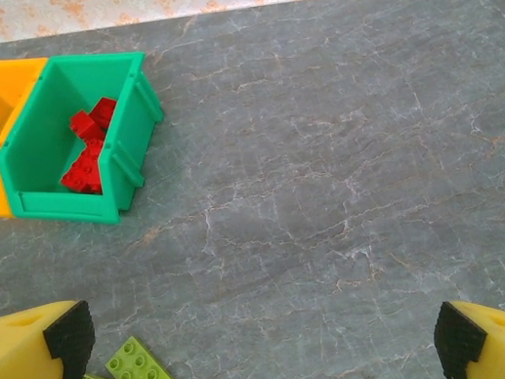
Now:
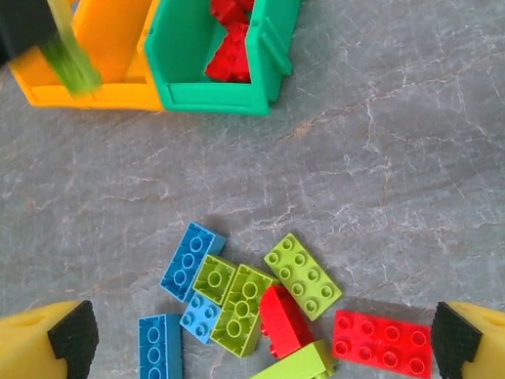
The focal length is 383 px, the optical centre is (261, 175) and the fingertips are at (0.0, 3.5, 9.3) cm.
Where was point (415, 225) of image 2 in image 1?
[243, 316]
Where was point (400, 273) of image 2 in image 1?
[232, 361]
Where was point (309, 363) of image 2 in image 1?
out of view
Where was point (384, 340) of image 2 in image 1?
out of view
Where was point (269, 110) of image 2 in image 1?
[119, 219]
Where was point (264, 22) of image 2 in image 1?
[115, 145]
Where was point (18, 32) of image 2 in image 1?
out of view
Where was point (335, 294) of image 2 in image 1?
out of view
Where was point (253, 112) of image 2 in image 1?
[104, 220]
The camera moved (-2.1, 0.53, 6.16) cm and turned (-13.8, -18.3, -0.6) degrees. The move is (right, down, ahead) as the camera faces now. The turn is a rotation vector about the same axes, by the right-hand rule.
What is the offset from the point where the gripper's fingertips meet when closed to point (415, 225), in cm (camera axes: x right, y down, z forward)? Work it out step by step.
Same point in image 1: (243, 316)
Lens distortion: small
Corrected for the turn = (243, 316) rotated by (13.8, 18.3, 0.6) degrees = (365, 221)
Shift in x = 365 - 415 = -50 px
Pixels from centre = 365 - 261 = 104 px
Depth = (focal length * move right - pixels from centre * move ahead) / shift = (383 * (-2.1) - 104 * 6.16) / (-50) = (-804.3 - 640.64) / (-50) = -1444.94 / (-50) = 28.9 cm
Right of the camera = (x - centre x) * depth / focal length = (415 - 261) * 28.9 / 383 = 11.6 cm
Down from the camera = (y - centre y) * depth / focal length = (225 - 175) * 28.9 / 383 = 3.8 cm
Offset = (right, down, depth) - fingertips = (11.6, 3.8, 28.9) - (0.0, 3.5, 9.3) = (11.6, 0.3, 19.6) cm
Is that point where the fingertips would close? no
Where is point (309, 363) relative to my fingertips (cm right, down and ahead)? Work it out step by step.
Same point in image 1: out of view, so can't triangulate
Estimated depth ~ 25.6 cm
Right of the camera = (x - centre x) * depth / focal length = (309 - 261) * 25.6 / 383 = 3.2 cm
Down from the camera = (y - centre y) * depth / focal length = (363 - 175) * 25.6 / 383 = 12.6 cm
Offset = (right, down, depth) - fingertips = (3.2, 12.6, 25.6) - (0.0, 3.5, 9.3) = (3.2, 9.1, 16.3) cm
Is that point where the fingertips would close? no
